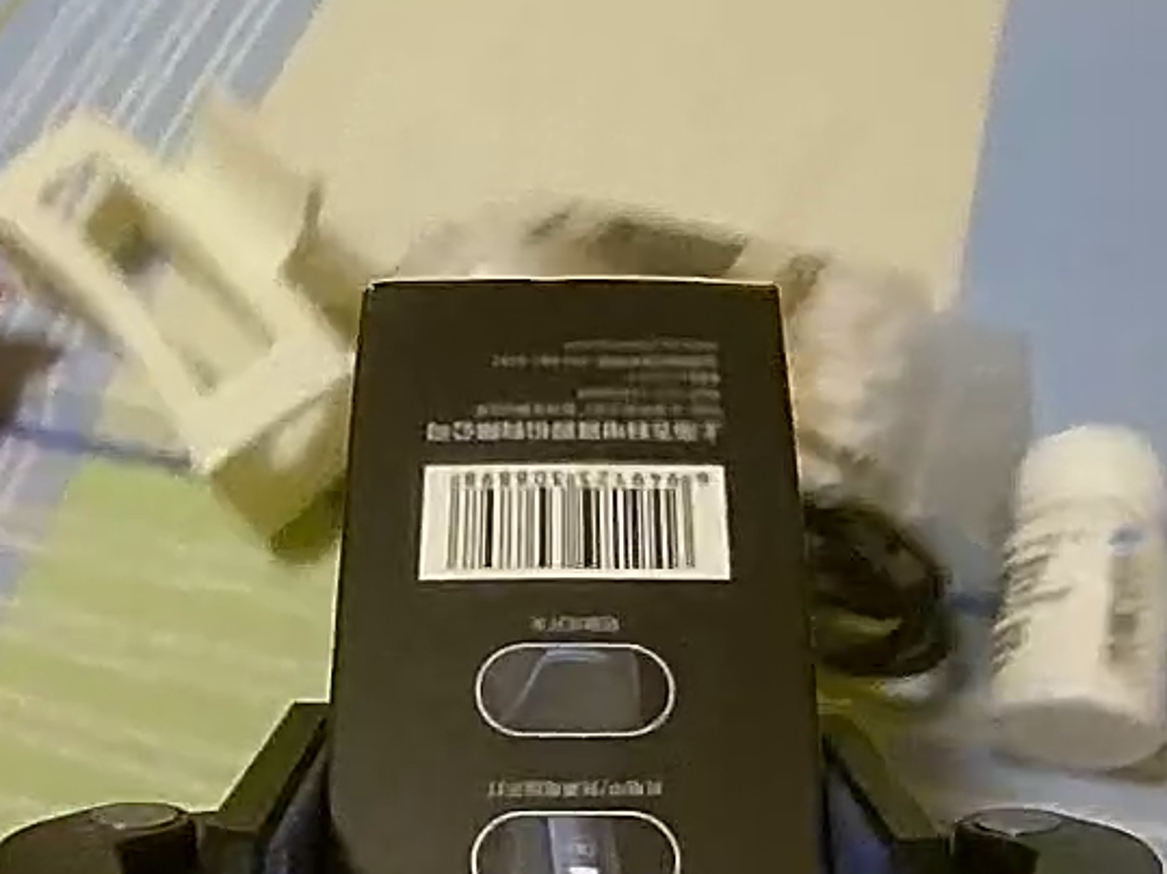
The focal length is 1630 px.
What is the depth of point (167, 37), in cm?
35.3
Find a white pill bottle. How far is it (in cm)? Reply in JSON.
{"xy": [1094, 596], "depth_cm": 22.7}
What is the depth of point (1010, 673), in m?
0.228
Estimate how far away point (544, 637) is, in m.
0.127
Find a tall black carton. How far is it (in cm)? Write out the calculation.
Location: (585, 725)
Endpoints: (332, 738), (817, 738)
Size in the image = 817 - 332 = 485 px
Physical size ≈ 3.7 cm
Depth = focal length × physical size / size in the image = 1630 × 3.7 / 485 = 12.4 cm
